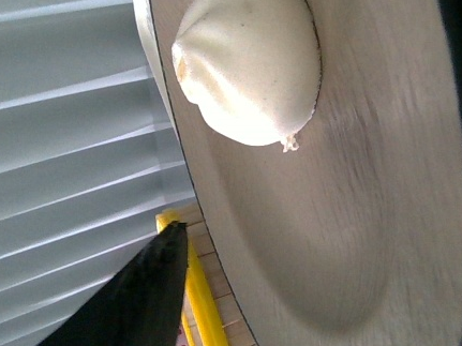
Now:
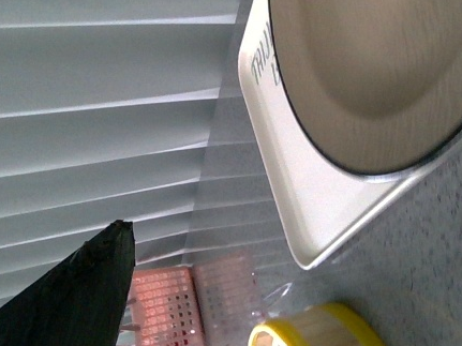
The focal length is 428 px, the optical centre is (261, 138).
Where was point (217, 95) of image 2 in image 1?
[146, 75]
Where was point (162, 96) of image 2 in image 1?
[92, 80]
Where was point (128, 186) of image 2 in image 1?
[91, 183]
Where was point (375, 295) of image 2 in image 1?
hidden
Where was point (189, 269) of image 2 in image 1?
hidden
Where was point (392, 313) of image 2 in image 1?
hidden
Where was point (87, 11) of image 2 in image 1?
out of view
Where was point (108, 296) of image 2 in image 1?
on the gripper
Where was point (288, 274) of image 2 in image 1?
hidden
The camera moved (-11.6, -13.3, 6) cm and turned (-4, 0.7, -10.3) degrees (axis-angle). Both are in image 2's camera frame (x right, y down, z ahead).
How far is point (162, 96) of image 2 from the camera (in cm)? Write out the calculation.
Match in image 1: (92, 80)
Lens distortion: small
Without the rotation = (92, 80) rotated by (4, -0.7, 10.3) degrees = (100, 19)
Shift in y = 19 − 96 = -77 px
Pixels from centre = 19 − 138 = -119 px
Depth = (focal length × move down − pixels from centre × move ahead) / shift = (428 × (-13.3) − (-119) × 6) / (-77) = (-5692.4 − (-714)) / (-77) = -4978.4 / (-77) = 64.7 cm
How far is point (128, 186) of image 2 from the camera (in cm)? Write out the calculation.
Match in image 1: (91, 183)
Lens distortion: small
Without the rotation = (91, 183) rotated by (4, -0.7, 10.3) degrees = (83, 122)
Shift in y = 122 − 186 = -64 px
Pixels from centre = 122 − 138 = -16 px
Depth = (focal length × move down − pixels from centre × move ahead) / shift = (428 × (-13.3) − (-16) × 6) / (-64) = (-5692.4 − (-96)) / (-64) = -5596.4 / (-64) = 87.4 cm
